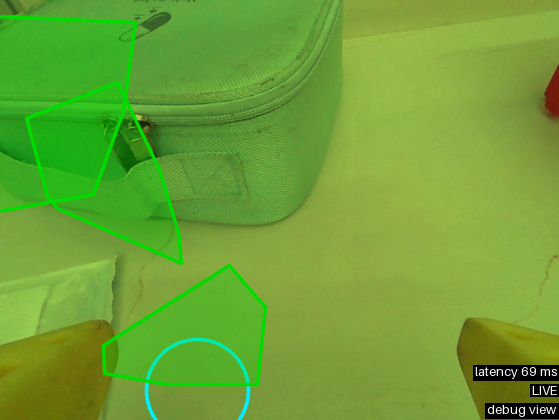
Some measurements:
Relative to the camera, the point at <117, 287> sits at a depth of 0.20 m.
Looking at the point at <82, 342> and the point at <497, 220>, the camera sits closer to the point at <82, 342>.
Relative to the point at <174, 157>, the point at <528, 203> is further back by 0.03 m.
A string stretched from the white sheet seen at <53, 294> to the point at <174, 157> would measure 0.11 m.
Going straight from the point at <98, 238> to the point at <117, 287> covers 0.05 m.
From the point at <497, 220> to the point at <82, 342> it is 0.20 m.
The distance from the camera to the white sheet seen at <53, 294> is 0.19 m.
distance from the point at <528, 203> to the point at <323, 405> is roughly 0.16 m
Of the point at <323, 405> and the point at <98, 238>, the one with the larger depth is the point at <98, 238>.
